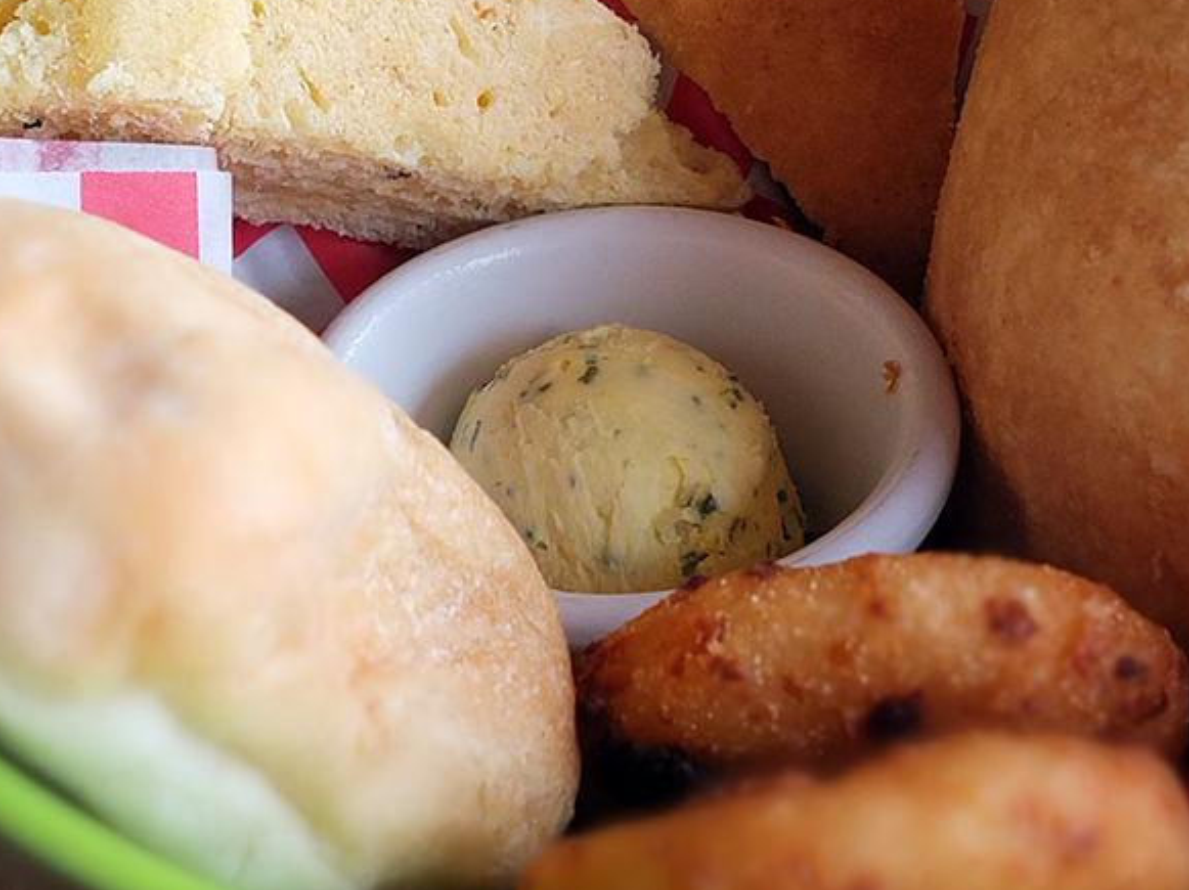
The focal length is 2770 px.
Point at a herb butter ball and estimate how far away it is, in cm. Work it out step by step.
Location: (627, 463)
Edges: (467, 406), (803, 524)
Size in pixels = sqrt((803 - 467)^2 + (524 - 406)^2) = 356 px
True size ≈ 4.0 cm
Depth = focal length * true size / size in pixels = 2770 * 4.0 / 356 = 31.1 cm
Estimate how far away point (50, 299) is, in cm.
23.3
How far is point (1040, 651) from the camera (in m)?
0.247
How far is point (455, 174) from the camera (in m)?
0.336
